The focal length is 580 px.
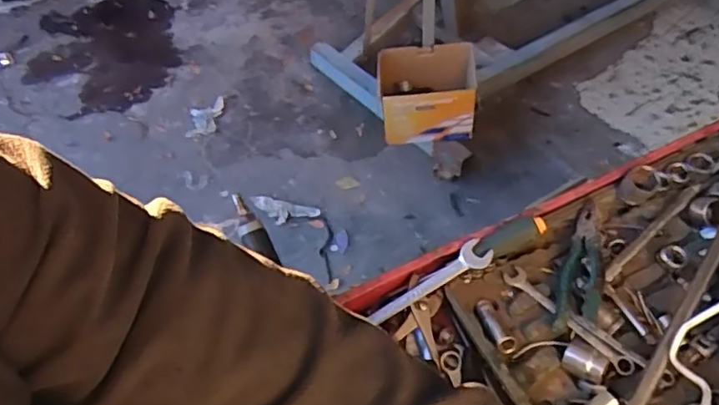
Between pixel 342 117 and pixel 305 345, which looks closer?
pixel 305 345

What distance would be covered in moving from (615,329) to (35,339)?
2.120 feet

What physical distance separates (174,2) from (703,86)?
194.4 cm

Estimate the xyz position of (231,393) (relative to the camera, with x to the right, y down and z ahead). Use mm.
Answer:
(-66, 98, 302)

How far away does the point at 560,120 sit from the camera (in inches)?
72.85

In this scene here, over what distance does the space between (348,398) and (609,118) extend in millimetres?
1810

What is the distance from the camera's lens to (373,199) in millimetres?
1795

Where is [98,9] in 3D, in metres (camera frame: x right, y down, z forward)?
(-1.055, -0.780, 2.316)

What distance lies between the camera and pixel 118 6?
2.308 m

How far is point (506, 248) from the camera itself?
0.755 m

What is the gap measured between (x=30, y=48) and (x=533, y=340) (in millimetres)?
2147

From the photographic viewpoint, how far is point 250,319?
30.1 centimetres

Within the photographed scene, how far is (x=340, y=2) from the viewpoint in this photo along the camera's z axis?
2285 mm

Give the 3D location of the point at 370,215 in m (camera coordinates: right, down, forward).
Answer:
(0.032, 0.039, 1.731)

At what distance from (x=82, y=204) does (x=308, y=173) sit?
1.580 m

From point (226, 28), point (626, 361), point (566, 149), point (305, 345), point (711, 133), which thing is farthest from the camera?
point (226, 28)

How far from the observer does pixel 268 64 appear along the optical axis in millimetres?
2082

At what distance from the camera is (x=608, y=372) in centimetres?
69.3

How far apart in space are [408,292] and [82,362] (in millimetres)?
524

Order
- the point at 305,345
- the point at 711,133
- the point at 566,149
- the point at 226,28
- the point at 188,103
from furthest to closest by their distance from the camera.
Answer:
the point at 226,28
the point at 188,103
the point at 566,149
the point at 711,133
the point at 305,345

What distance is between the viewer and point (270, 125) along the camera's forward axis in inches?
76.98

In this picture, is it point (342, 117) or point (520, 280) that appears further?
point (342, 117)
